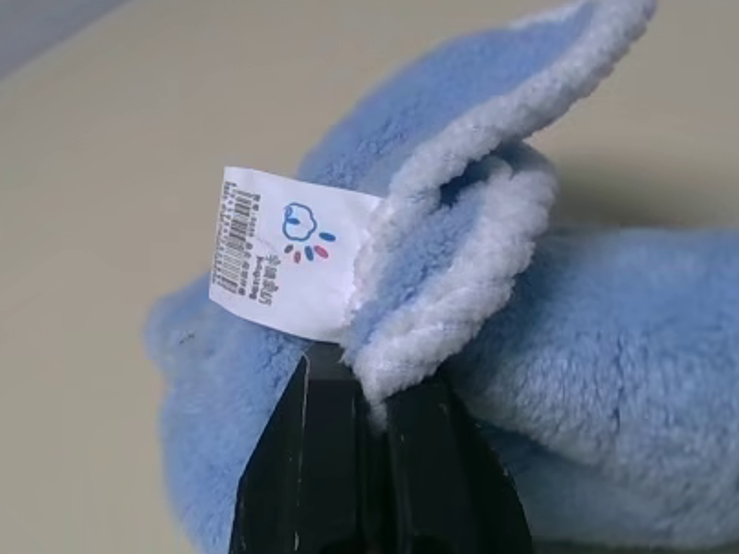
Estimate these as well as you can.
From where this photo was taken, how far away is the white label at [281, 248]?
13.1 cm.

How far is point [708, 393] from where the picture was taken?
11.2 cm.

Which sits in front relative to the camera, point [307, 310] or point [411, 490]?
Point [411, 490].

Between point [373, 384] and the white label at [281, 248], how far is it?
3.8 cm.

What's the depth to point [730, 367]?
11.4 cm.

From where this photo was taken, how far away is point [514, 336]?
11.8 cm.

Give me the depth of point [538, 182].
11.8 cm.

